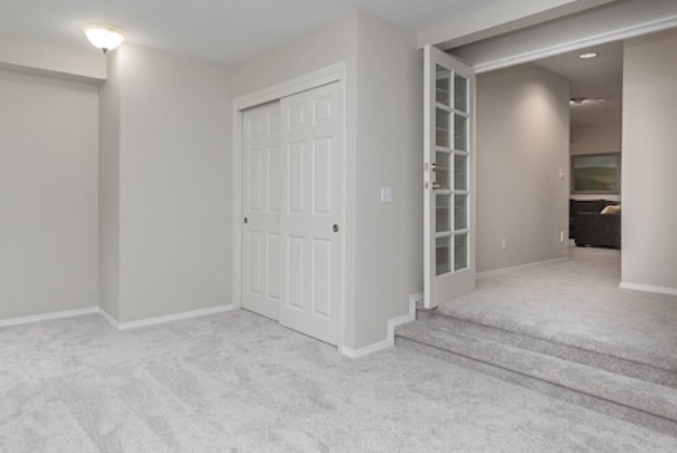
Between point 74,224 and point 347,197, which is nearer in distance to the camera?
point 347,197

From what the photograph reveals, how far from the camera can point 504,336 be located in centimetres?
346

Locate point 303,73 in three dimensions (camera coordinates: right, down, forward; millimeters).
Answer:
(-300, -1285, 3785)

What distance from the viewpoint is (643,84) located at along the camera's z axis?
4.70 metres

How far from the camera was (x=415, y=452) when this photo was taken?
2.23 metres

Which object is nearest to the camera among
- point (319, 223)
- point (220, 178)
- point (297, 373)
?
point (297, 373)

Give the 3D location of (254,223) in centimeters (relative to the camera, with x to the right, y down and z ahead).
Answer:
(-86, -4, 457)

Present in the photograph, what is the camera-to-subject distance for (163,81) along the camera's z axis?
13.3 ft

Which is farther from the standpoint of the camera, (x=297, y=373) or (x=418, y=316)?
(x=418, y=316)

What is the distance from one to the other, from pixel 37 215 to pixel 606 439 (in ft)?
14.8

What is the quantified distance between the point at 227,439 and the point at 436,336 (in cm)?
184

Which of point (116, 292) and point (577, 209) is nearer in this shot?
point (116, 292)

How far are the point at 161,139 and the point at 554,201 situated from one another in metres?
5.18

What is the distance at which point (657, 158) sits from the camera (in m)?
4.70

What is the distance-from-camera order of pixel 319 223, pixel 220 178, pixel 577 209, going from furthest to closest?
1. pixel 577 209
2. pixel 220 178
3. pixel 319 223

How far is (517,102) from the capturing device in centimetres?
585

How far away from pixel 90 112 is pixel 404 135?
9.92 feet

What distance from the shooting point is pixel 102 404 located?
8.37 ft

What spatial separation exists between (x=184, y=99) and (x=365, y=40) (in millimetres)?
1874

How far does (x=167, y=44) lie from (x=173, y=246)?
6.05ft

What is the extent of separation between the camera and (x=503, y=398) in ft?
9.45

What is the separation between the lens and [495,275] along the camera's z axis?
17.3 ft

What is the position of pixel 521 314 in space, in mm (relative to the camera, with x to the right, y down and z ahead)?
(1334, 642, 3624)
